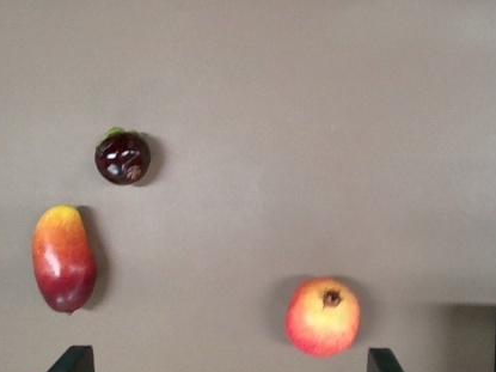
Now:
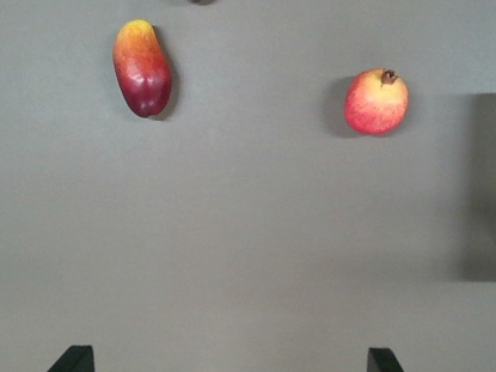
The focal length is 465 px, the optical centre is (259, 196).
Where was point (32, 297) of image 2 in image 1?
out of view
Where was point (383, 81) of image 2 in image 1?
[324, 304]
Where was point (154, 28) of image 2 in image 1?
[86, 207]
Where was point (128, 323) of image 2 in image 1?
out of view
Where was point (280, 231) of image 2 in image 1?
out of view
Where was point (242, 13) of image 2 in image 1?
[179, 197]
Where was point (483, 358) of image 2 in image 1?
out of view
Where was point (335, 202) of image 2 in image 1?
out of view
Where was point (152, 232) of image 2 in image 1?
out of view
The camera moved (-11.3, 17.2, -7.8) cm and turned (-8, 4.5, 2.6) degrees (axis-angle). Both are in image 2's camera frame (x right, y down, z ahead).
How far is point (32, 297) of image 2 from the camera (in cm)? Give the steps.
In image 1: out of view, so can't triangulate
Depth ≈ 68.3 cm
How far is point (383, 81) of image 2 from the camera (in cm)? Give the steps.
In image 1: (324, 304)
Lens distortion: small
With the camera's turn undone = (324, 304) rotated by (8, -4.5, -2.6) degrees = (289, 235)
Shift in y = 235 - 81 = 154 px
Pixels from centre = 235 - 196 = 39 px
Depth = (focal length · move down - pixels from centre · move ahead) / shift = (465 · 17.2 - 39 · (-7.8)) / 154 = (7998 - (-304.2)) / 154 = 8302.2 / 154 = 53.9 cm
